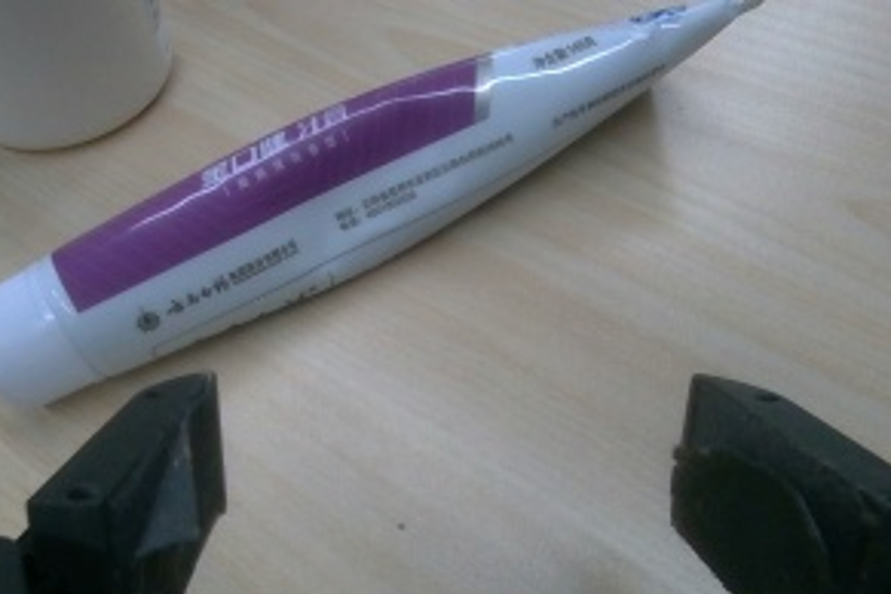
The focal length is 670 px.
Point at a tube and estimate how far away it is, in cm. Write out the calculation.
Pixel: (295, 212)
Edges: (328, 109), (398, 248)
Apparent span = sqrt((398 - 328)^2 + (248 - 109)^2) = 156 px
True span: about 3.6 cm
Distance from the camera = focal length * true span / apparent span = 670 * 3.6 / 156 = 15.5 cm
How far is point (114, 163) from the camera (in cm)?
19.9
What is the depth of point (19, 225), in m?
0.189
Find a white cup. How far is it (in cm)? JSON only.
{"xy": [47, 68], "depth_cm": 18.0}
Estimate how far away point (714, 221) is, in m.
0.168
